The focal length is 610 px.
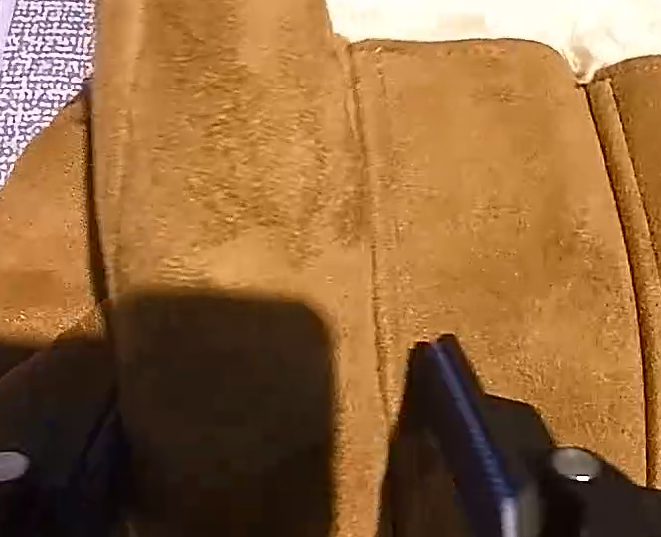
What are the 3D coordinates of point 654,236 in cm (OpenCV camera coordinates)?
(8.6, -0.6, 14.6)

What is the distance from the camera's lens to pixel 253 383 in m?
0.103

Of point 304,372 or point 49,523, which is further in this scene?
point 304,372

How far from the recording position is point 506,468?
0.271 feet

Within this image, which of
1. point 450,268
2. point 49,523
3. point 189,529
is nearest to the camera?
point 49,523

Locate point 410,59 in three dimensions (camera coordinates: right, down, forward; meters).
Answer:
(0.021, -0.053, 0.150)

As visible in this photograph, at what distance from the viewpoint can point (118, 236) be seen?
107mm

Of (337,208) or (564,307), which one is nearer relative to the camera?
(337,208)

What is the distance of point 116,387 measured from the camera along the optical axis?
99 mm

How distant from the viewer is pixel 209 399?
0.327 ft

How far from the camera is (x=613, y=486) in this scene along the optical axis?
2.98 inches

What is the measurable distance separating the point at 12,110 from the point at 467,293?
159mm

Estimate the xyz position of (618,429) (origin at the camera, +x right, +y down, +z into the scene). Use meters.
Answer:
(0.069, 0.040, 0.132)

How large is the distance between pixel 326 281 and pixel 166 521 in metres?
0.052

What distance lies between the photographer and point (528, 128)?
15.0 cm

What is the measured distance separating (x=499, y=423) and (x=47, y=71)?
0.603 feet

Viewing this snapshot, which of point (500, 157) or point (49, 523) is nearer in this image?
point (49, 523)

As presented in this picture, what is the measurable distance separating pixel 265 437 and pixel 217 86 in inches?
2.50

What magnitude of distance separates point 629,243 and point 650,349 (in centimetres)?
2.9

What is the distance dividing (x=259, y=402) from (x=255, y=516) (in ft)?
0.067

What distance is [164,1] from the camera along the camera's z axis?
111 mm

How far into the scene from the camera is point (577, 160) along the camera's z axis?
150 millimetres

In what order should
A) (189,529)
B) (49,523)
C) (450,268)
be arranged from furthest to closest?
1. (450,268)
2. (189,529)
3. (49,523)
